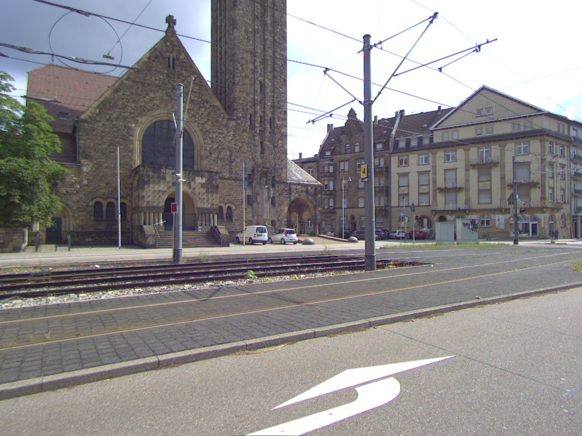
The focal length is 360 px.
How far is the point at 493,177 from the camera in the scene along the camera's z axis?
60.0 meters

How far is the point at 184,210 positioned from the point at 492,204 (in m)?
49.6

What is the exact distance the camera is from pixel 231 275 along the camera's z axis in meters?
10.6

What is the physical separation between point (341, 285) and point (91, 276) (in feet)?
26.2

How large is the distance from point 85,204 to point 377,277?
2977 centimetres

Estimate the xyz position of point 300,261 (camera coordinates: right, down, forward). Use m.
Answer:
(0.38, 1.79, 15.40)

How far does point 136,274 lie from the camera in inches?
415

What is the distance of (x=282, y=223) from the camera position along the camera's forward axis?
4281cm

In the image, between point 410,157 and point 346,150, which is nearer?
point 410,157

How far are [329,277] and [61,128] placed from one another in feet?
119

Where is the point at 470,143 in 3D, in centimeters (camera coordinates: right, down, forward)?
(2982, -1194, 6180)

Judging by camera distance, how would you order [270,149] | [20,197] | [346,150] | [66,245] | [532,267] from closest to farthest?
1. [532,267]
2. [20,197]
3. [66,245]
4. [270,149]
5. [346,150]

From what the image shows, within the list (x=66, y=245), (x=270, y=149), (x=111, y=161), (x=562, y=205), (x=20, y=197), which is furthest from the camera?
(x=562, y=205)

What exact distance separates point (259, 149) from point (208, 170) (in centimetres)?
1347

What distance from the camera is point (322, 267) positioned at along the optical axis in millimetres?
12487

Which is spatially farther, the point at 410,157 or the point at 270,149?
the point at 410,157

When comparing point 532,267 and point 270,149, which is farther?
point 270,149

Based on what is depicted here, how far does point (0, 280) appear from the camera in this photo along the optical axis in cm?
985

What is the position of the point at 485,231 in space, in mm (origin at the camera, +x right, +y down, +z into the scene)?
(31639, 2076, 60364)

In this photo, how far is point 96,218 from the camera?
1234 inches

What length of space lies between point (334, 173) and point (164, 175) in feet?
157

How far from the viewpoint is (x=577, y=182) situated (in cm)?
6515

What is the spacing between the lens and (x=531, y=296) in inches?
298
